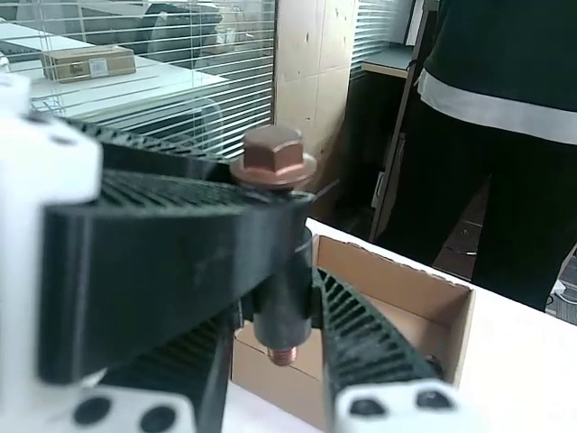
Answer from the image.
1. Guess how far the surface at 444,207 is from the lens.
93.3 cm.
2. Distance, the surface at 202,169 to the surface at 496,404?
33.0 cm.
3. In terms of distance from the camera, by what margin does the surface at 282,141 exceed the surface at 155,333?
3.4 cm.
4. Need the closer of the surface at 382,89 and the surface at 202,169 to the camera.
The surface at 202,169.
